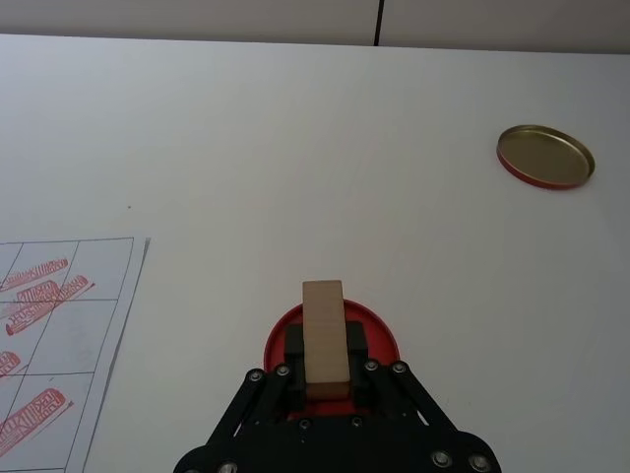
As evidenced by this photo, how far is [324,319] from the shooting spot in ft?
0.54

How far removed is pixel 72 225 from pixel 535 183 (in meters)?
0.31

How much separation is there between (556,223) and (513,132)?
0.09 meters

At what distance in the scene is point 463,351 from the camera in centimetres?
19.7

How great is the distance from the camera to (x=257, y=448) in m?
0.11

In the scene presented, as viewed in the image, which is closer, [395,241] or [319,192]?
[395,241]

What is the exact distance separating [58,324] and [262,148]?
0.17 metres

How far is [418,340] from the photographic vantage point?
0.654 ft

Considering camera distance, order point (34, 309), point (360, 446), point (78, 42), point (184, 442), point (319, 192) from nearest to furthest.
point (360, 446)
point (184, 442)
point (34, 309)
point (319, 192)
point (78, 42)

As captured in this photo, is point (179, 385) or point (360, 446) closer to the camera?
point (360, 446)

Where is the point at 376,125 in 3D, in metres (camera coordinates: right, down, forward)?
(0.049, -0.086, 0.301)

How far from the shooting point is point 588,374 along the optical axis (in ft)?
0.63

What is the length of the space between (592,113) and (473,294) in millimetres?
221

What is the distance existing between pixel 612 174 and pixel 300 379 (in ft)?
0.90

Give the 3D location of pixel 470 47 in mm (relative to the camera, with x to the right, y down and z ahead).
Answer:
(155, -188, 382)

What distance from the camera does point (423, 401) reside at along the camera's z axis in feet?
0.45

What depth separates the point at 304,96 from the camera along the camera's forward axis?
1.051 feet

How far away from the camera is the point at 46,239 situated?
0.23m

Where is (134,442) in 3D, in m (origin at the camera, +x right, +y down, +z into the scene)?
(-0.079, 0.090, 0.168)

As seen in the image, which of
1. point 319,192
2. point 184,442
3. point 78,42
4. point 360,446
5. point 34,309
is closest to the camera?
point 360,446

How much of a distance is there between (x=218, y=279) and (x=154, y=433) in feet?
0.27

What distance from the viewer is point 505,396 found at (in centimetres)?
18.4
